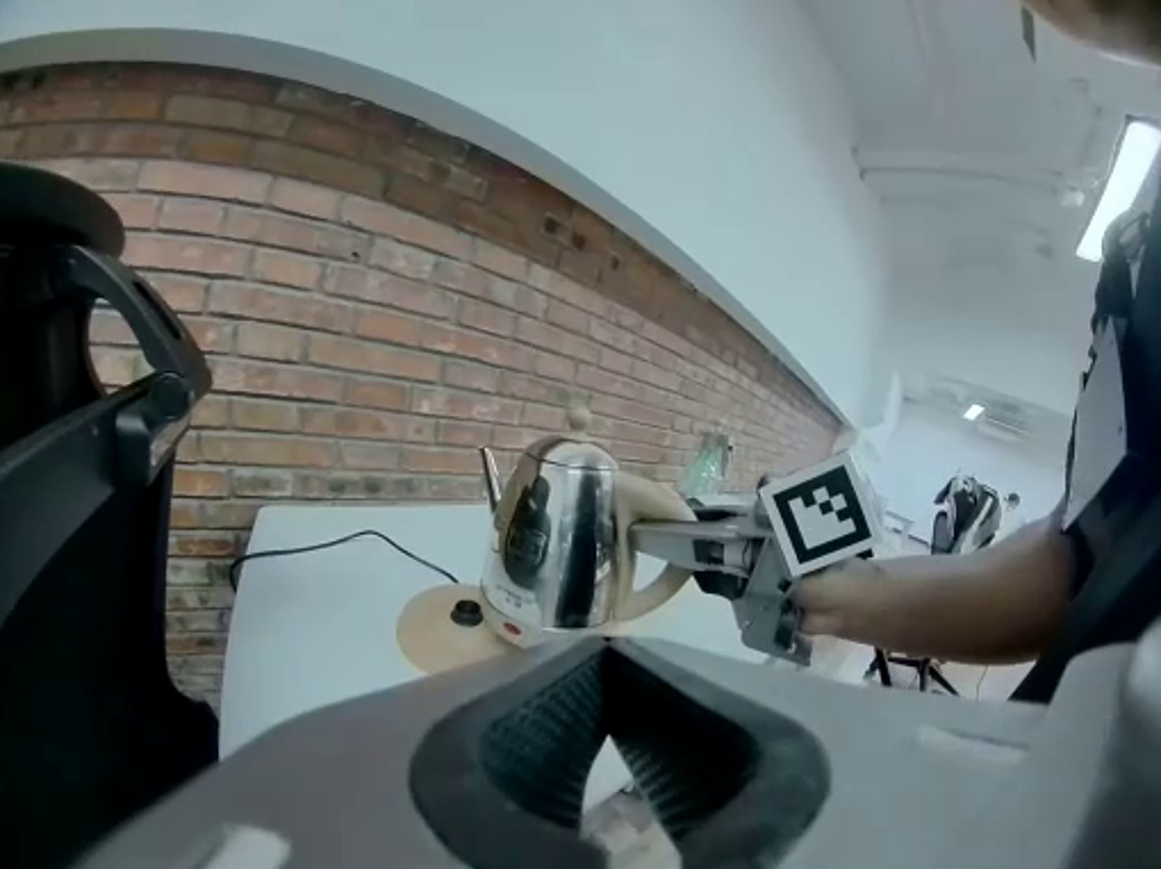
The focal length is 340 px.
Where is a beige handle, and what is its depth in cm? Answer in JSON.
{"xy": [645, 499], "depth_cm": 30.4}
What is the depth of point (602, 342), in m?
0.843
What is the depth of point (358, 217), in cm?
42.6
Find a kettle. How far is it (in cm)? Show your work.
Pixel: (563, 558)
Edge pixels: (493, 542), (679, 496)
Span in pixels = √((679 − 493)² + (542 − 496)²) = 192 px
Real span ≈ 17.1 cm
Distance from the camera = focal length × real span ÷ span in pixels = 340 × 17.1 ÷ 192 = 30.3 cm
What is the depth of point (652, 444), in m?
1.103
